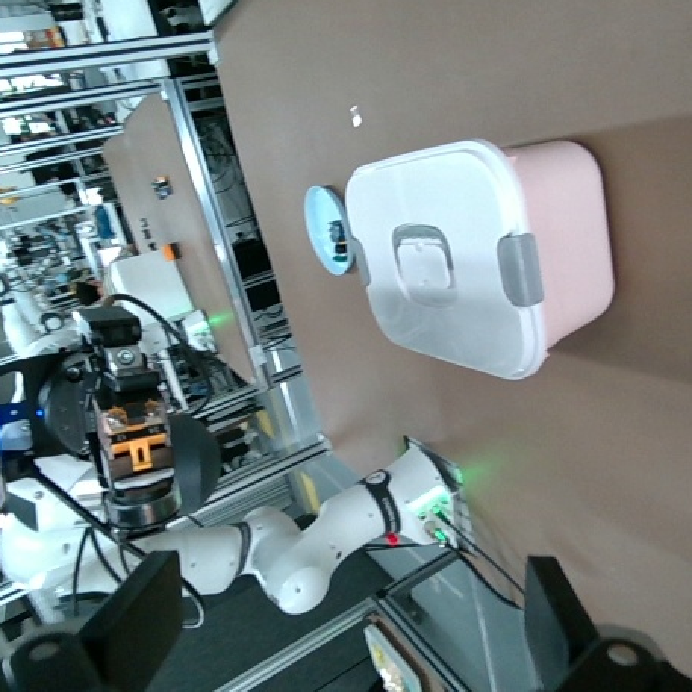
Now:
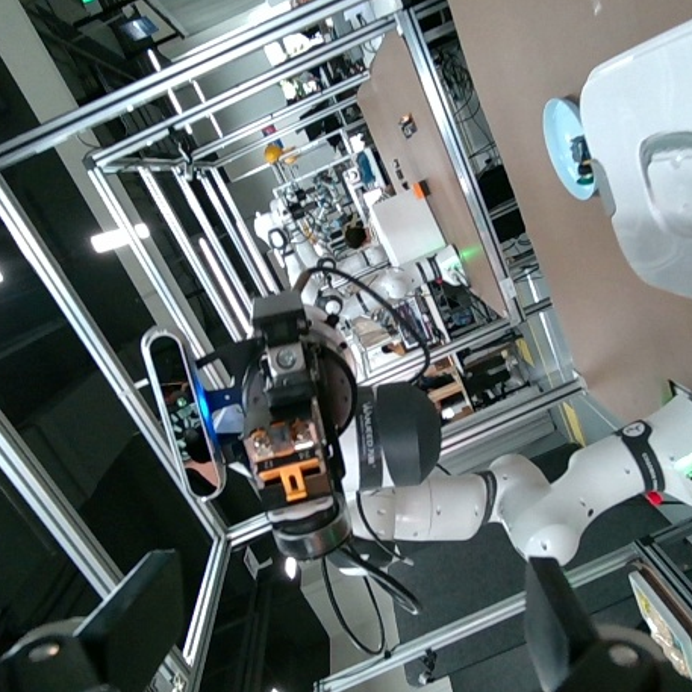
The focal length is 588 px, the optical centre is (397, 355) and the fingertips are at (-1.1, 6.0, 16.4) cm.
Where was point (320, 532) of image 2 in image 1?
[153, 504]
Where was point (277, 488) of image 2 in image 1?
[125, 460]
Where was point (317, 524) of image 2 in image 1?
[153, 496]
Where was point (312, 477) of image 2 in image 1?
[157, 451]
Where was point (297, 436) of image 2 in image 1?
[148, 414]
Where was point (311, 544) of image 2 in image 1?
[143, 515]
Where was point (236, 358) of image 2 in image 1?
[33, 371]
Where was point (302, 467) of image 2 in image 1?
[150, 441]
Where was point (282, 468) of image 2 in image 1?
[132, 442]
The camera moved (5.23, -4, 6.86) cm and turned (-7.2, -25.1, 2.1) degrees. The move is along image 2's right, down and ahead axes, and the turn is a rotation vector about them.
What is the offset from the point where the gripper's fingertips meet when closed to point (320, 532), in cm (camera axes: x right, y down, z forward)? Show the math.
Match in image 1: (153, 504)
Lens distortion: small
With the camera's turn undone = (153, 504) rotated by (7.2, 25.1, -2.1) degrees = (429, 422)
Parallax in y = 422 - 532 = -110 px
Pixels from centre = 422 - 355 = 67 px
Depth = (focal length · move down - pixels from centre · move ahead) / parallax = (588 · (-4) - 67 · 6.86) / (-110) = (-2352 - 459.62) / (-110) = -2811.62 / (-110) = 25.6 cm
Right of the camera = (x - centre x) · depth / focal length = (320 - 397) · 25.6 / 588 = -3.4 cm
Down from the camera = (y - centre y) · depth / focal length = (532 - 355) · 25.6 / 588 = 7.7 cm
Offset = (right, down, depth) - fingertips = (-3.4, 7.7, 25.6) - (-1.1, 6.0, 16.4) = (-2.3, 1.7, 9.2) cm
If I closed now, would that point be between the fingertips? no
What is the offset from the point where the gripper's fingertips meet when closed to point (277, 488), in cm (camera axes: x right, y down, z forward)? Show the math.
Match in image 1: (125, 460)
Lens distortion: small
With the camera's turn undone = (125, 460) rotated by (7.2, 25.1, -2.1) degrees = (404, 382)
Parallax in x = 404 - 277 = 127 px
Pixels from centre = 404 - 397 = 7 px
Depth = (focal length · move right - pixels from centre · move ahead) / parallax = (588 · 5.23 - 7 · 6.86) / 127 = (3075.24 - 48.02) / 127 = 3027.22 / 127 = 23.8 cm
Right of the camera = (x - centre x) · depth / focal length = (277 - 397) · 23.8 / 588 = -4.9 cm
Down from the camera = (y - centre y) · depth / focal length = (488 - 355) · 23.8 / 588 = 5.4 cm
Offset = (right, down, depth) - fingertips = (-4.9, 5.4, 23.8) - (-1.1, 6.0, 16.4) = (-3.8, -0.6, 7.4) cm
If I closed now, would that point be between the fingertips? no
